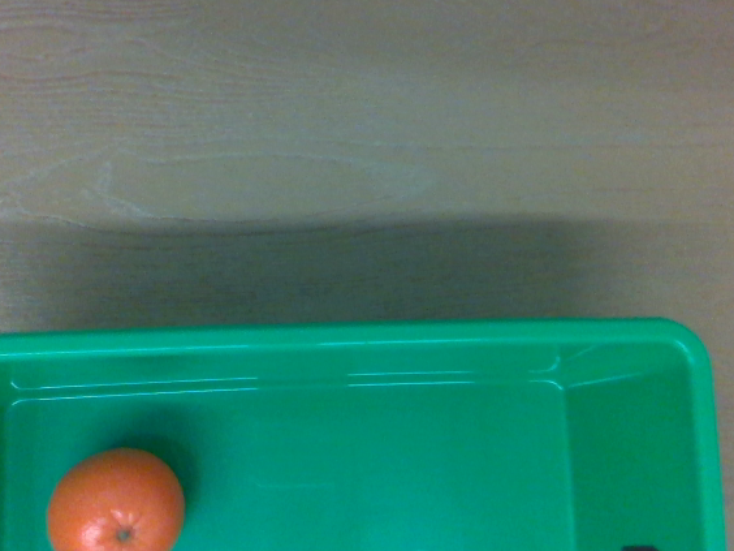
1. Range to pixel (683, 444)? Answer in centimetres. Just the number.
39.2
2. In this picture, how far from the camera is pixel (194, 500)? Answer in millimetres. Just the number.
482
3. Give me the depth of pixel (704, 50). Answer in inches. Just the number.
21.6
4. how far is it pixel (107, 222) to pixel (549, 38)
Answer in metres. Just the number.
0.313
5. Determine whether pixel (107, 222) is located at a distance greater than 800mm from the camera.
no
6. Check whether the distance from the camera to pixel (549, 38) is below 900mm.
yes
